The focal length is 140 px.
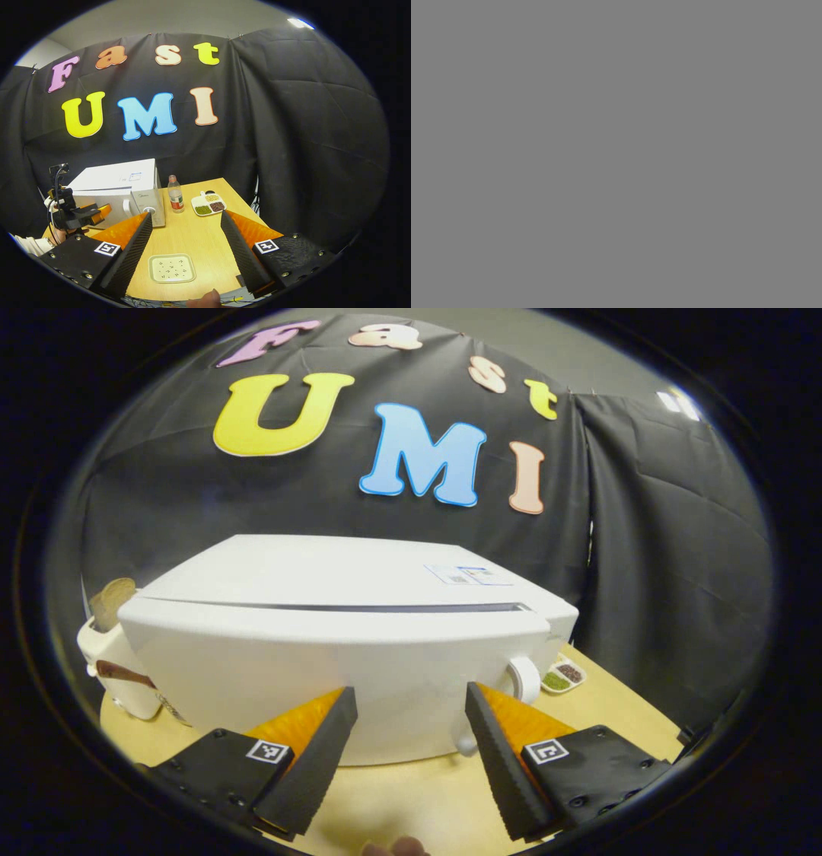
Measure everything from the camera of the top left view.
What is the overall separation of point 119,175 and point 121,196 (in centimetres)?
14.1

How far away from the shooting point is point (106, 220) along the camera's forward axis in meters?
0.377

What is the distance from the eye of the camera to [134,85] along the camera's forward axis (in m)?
0.646

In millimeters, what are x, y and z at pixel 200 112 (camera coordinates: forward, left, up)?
(841, 25, 303)

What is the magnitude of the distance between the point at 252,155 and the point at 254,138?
0.454 ft

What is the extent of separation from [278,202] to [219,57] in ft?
4.054

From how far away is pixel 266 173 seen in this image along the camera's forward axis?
0.832 metres

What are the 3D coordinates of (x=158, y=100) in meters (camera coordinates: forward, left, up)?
(0.730, 0.276, 0.371)

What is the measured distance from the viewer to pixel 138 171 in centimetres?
51.3

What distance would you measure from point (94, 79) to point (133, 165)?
702 millimetres

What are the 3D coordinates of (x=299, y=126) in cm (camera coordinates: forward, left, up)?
(64.4, -55.7, 18.0)

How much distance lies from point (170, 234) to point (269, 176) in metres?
0.696

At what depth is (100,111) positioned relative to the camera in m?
0.605

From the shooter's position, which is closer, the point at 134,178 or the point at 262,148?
the point at 134,178

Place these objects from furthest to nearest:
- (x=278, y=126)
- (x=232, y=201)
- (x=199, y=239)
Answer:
(x=278, y=126) > (x=232, y=201) > (x=199, y=239)

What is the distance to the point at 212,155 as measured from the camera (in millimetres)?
948

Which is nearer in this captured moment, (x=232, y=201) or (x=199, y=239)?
(x=199, y=239)

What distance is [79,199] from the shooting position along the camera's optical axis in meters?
0.319

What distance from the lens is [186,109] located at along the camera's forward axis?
808mm

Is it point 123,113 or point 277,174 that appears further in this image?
point 277,174

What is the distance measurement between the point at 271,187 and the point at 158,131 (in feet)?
2.694

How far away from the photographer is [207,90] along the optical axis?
82.0cm

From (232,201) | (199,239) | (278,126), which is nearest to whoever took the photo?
(199,239)
